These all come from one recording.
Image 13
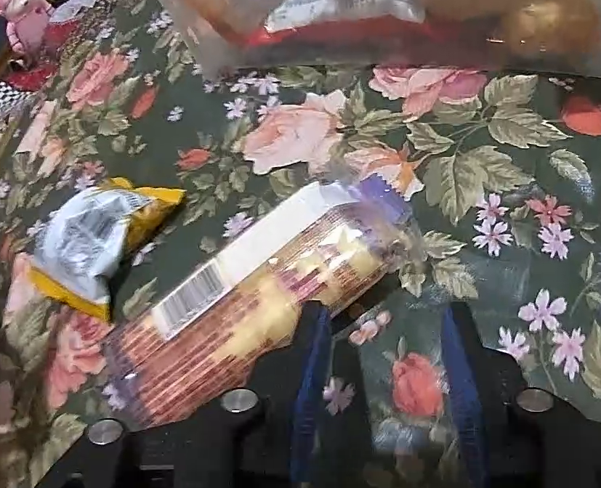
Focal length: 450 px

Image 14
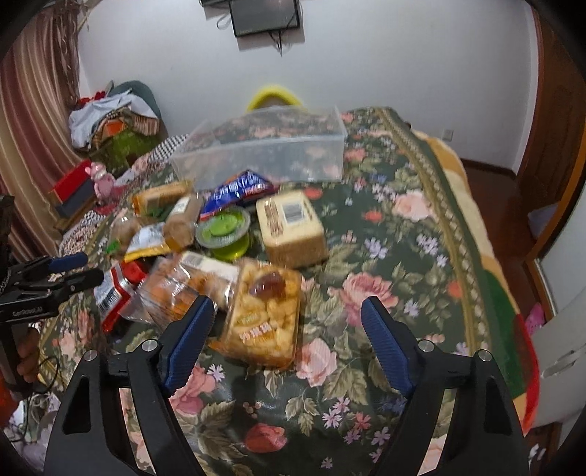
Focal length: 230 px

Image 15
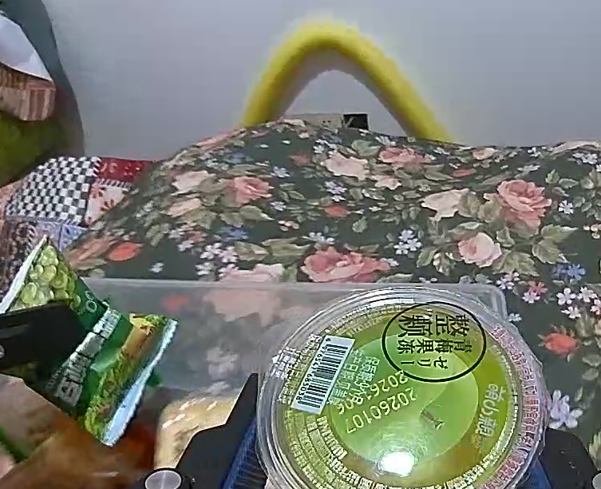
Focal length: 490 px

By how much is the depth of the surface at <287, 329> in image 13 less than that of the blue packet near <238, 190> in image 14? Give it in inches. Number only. 4.6
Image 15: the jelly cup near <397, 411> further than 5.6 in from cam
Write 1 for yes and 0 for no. 0
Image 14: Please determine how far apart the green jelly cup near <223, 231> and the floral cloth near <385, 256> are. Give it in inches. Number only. 6.2
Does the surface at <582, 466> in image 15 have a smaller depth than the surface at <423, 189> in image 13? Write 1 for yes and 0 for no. 1
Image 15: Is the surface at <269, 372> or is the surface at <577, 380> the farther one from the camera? surface at <577, 380>
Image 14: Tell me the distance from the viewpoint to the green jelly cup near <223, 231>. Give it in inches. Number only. 8.4
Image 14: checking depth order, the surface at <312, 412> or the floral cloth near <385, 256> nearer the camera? surface at <312, 412>
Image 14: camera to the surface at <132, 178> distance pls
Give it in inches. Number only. 36.1
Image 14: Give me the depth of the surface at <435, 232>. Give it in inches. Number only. 8.4
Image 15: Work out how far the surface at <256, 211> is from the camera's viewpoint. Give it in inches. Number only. 17.7
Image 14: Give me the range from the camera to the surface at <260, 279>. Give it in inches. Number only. 6.5
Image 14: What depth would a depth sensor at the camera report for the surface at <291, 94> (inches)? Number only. 49.5
